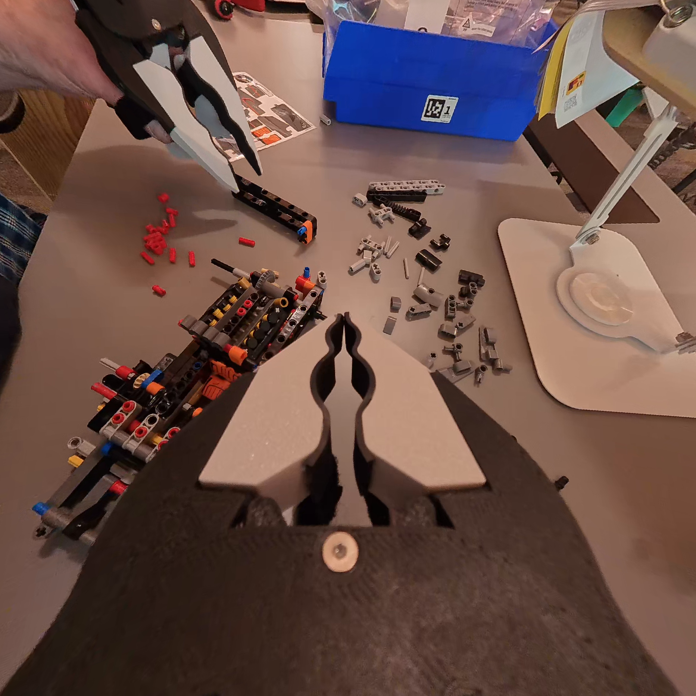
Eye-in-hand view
Seen from the camera, the blue bin at x=412, y=79 lies at a depth of 361 mm.
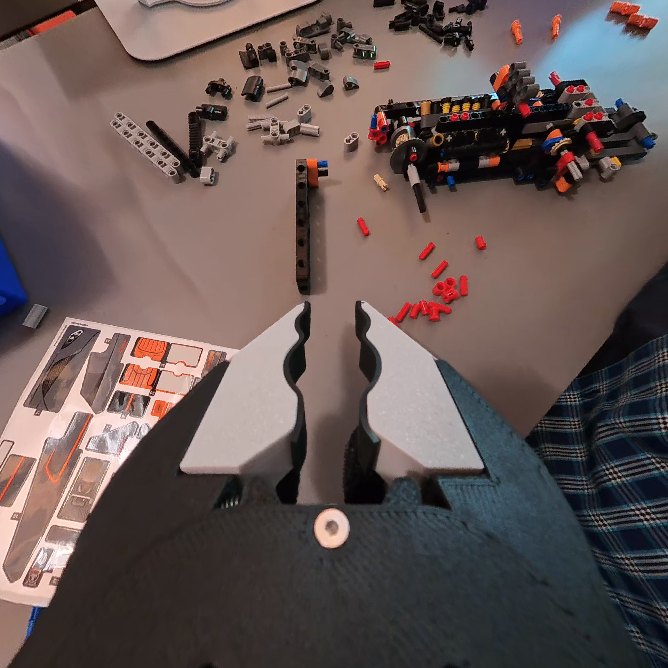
Seen from the camera, the partly built lego chassis at x=506, y=133 lies at a depth of 204 mm.
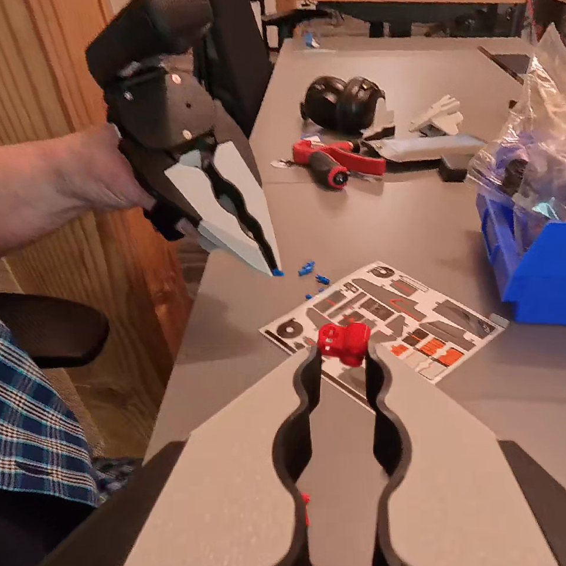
Seen from the camera, the sticker sheet at x=426, y=318 lies at a depth of 425 mm.
